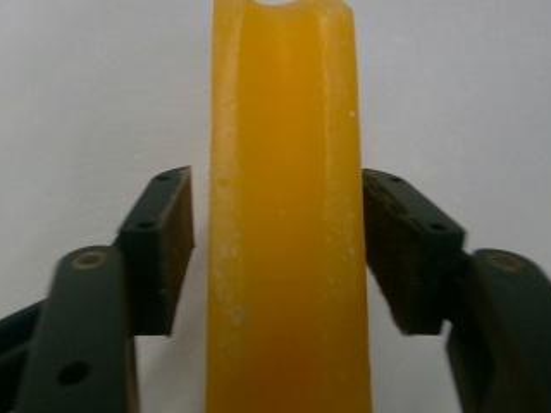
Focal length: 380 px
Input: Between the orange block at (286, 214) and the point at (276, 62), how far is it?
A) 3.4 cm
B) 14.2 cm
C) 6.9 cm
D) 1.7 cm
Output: A) 3.4 cm
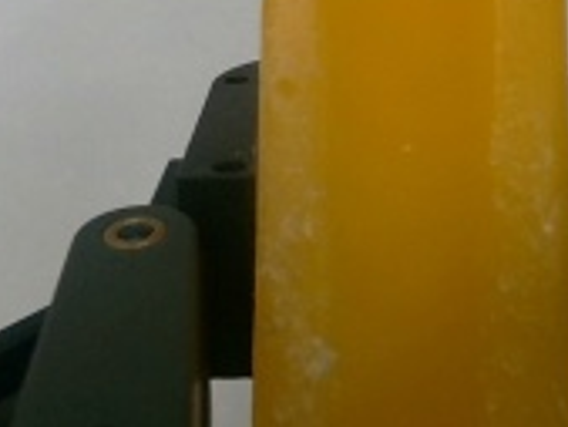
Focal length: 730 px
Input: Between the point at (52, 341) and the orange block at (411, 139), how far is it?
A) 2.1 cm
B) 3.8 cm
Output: B) 3.8 cm
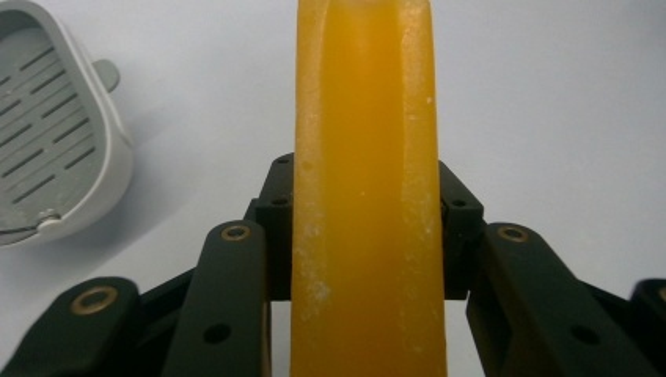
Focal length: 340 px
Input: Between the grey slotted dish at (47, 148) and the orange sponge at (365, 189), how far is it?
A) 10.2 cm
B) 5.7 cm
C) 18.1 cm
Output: C) 18.1 cm
